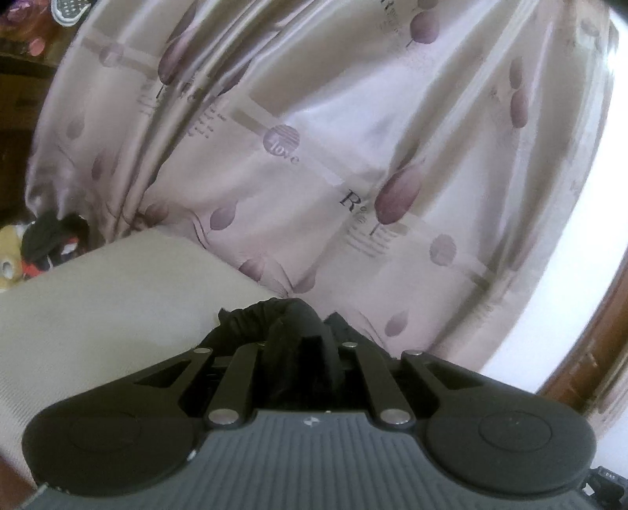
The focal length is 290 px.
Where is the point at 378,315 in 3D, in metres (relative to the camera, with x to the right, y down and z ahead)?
(0.171, 0.133, 0.746)

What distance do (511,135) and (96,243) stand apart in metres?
1.16

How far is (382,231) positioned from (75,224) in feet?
2.86

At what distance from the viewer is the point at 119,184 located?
0.57 metres

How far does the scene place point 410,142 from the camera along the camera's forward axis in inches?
23.27

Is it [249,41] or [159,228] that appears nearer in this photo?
[249,41]

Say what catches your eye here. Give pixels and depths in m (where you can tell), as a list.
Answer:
- black garment [283, 325]
- pale satin curtain [314, 137]: 0.609 m

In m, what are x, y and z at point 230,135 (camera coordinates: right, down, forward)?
(-0.181, -0.281, 0.572)

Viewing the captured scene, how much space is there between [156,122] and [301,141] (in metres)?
0.34

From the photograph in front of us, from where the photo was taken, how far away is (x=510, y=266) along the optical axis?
663 mm

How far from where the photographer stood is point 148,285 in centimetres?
46.0

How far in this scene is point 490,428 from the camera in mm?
49

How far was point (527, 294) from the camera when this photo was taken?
2.348 ft

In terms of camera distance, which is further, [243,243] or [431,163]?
[243,243]

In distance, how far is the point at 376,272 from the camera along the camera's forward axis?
2.283 feet

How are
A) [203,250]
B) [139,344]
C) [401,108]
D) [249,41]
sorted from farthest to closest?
1. [203,250]
2. [401,108]
3. [249,41]
4. [139,344]

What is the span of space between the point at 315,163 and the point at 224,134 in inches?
8.51

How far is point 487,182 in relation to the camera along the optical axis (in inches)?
24.11
